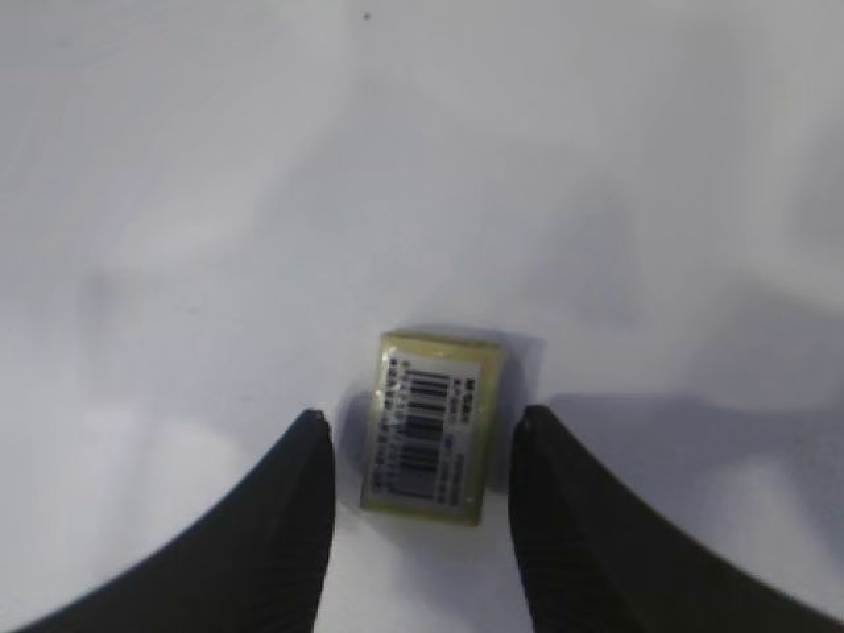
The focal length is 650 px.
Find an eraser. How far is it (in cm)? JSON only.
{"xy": [434, 425], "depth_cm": 10.9}
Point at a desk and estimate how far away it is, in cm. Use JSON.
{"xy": [199, 158], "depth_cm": 12.7}
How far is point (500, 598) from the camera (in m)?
0.123
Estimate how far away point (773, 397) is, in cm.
11.6
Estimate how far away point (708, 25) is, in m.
0.115
